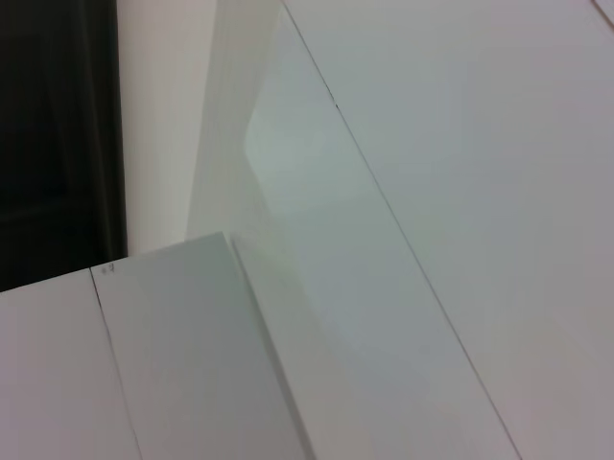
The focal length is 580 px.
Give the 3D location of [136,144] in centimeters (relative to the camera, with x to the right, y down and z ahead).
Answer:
(-82.0, -41.1, 271.0)

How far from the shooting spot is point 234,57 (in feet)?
4.115

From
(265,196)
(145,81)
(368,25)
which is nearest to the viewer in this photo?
(368,25)

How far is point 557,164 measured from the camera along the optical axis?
0.534 m

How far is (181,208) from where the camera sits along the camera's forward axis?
7.027ft

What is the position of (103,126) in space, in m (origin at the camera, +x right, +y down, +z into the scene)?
(-1.101, -0.559, 3.064)

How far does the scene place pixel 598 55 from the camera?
0.475 meters

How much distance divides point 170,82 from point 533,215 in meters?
1.540

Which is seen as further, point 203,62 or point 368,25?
point 203,62

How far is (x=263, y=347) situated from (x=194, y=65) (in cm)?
78.5

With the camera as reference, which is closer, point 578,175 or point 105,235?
point 578,175

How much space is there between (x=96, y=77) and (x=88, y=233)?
83.55 inches

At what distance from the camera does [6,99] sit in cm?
366.4

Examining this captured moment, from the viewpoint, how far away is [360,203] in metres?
0.866

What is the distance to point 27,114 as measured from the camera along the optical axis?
12.461 ft

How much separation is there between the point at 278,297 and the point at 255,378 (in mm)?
259

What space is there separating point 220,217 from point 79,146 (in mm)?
2820

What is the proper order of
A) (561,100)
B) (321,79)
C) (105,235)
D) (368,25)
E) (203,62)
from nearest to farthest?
(561,100), (368,25), (321,79), (203,62), (105,235)

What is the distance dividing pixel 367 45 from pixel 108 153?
2771 millimetres

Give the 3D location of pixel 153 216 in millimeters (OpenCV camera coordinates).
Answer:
(-744, -77, 2720)

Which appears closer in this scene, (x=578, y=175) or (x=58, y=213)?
(x=578, y=175)

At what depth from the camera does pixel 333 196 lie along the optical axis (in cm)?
93.7

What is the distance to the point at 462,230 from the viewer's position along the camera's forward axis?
0.673m
